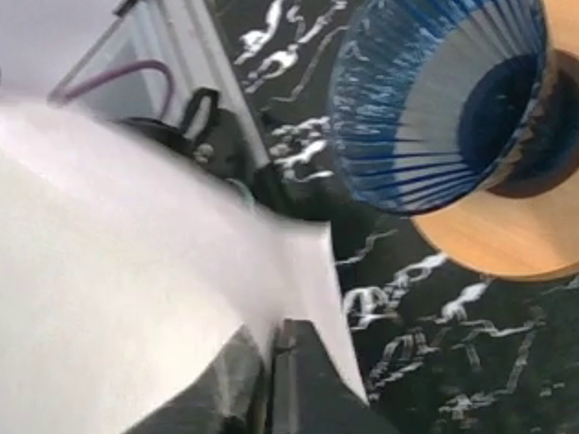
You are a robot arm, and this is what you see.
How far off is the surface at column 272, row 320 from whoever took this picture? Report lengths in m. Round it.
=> 0.14 m
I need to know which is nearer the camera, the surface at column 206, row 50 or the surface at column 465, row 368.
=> the surface at column 465, row 368
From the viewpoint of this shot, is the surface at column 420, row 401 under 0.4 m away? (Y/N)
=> N
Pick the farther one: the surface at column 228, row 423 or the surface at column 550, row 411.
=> the surface at column 550, row 411
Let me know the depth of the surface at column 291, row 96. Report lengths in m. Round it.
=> 0.61 m
